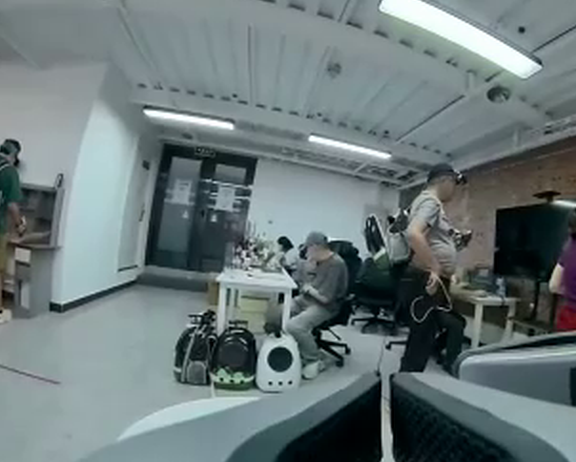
1. Could you check which is nearer to the camera, pixel (271,138) or pixel (144,84)?
Pixel (144,84)
2. Could you check which is nearer to the camera, pixel (166,245) or pixel (485,48)?
Pixel (485,48)
3. Could you check which is nearer to the camera, pixel (176,186) or pixel (567,188)?
Pixel (567,188)
4. Pixel (170,350) — depth?
2.48 m
5. How far apart are pixel (485,48) and pixel (176,186) in real space, point to point?
5.04 m
